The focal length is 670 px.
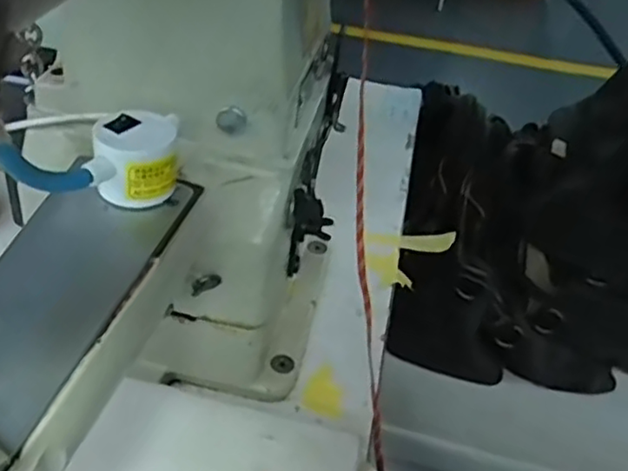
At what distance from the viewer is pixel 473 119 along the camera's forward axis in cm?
70.6

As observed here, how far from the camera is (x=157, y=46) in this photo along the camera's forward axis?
12.34 inches

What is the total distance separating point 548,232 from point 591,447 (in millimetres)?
220

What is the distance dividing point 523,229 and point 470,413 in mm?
196

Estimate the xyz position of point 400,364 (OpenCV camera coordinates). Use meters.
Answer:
(0.094, 0.140, 0.729)

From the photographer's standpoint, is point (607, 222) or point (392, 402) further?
point (392, 402)

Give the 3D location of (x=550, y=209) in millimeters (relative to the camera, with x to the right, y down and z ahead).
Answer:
(224, -24, 640)

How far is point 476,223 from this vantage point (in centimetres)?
62.9

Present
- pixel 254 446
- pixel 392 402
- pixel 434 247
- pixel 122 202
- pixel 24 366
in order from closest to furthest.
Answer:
pixel 24 366 < pixel 122 202 < pixel 254 446 < pixel 434 247 < pixel 392 402

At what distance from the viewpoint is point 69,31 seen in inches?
12.51

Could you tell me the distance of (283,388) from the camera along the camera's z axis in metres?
0.418

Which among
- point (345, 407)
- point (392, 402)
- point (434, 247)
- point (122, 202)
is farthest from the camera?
point (392, 402)

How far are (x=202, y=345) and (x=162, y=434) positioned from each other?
2.51 inches

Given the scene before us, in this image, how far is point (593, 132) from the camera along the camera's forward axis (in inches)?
27.34

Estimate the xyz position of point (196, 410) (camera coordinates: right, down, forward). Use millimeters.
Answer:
(-67, 100, 378)

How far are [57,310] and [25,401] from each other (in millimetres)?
44

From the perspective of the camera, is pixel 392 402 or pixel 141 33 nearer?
pixel 141 33

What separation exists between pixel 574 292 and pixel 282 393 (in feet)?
1.089

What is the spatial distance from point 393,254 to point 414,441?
227 mm

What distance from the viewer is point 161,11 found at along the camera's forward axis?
30.3 cm

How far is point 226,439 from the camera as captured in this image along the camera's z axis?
36.4 centimetres

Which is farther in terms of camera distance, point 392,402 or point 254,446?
point 392,402

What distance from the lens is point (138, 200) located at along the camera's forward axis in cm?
29.7
